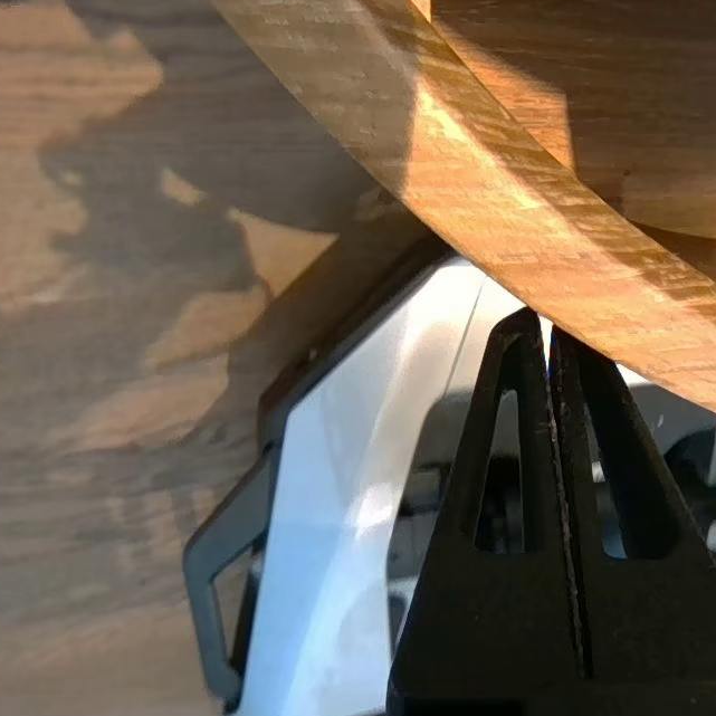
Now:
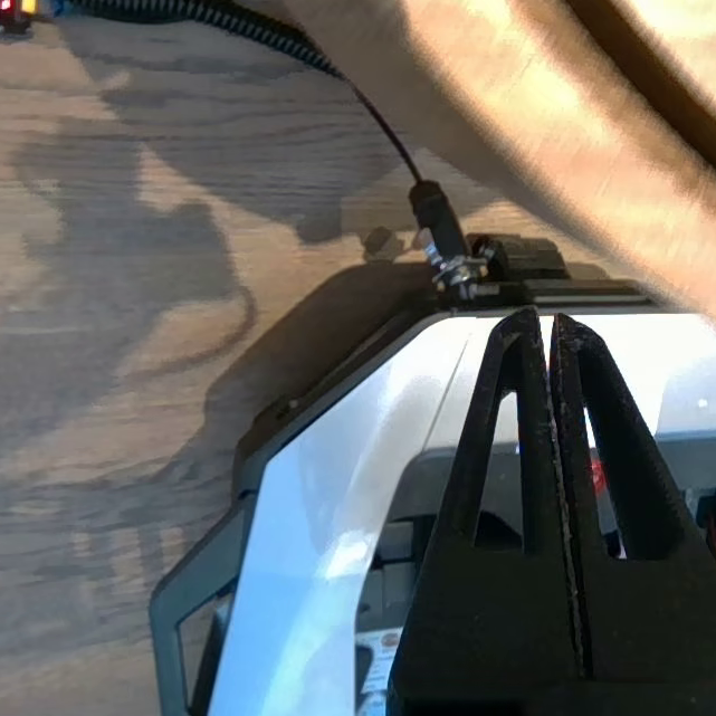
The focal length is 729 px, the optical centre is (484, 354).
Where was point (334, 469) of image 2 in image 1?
[357, 417]
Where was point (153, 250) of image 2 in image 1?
[167, 212]
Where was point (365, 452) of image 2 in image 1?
[387, 398]
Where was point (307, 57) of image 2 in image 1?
hidden
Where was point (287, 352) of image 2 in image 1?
[307, 309]
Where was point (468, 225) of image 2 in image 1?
hidden
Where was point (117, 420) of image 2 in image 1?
[143, 385]
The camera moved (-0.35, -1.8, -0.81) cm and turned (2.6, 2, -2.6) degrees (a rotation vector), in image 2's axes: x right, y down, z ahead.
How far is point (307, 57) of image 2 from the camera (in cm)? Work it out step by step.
Same point in image 1: hidden, so can't triangulate
Depth ≈ 61.0 cm
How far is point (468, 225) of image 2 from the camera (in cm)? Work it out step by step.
Same point in image 1: hidden, so can't triangulate
Depth ≈ 70.2 cm
